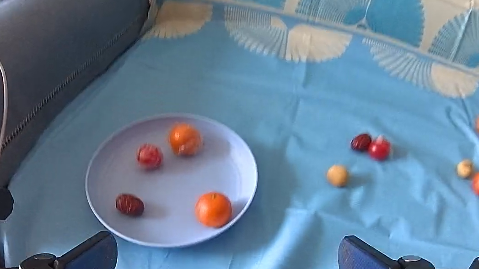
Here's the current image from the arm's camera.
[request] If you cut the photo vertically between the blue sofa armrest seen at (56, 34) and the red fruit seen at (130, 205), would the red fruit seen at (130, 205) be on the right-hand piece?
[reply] Yes.
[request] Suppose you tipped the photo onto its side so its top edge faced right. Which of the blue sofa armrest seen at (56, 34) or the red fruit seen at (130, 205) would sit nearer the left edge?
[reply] The red fruit.
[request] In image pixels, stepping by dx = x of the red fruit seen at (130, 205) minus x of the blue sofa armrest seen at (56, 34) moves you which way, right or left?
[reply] Right.
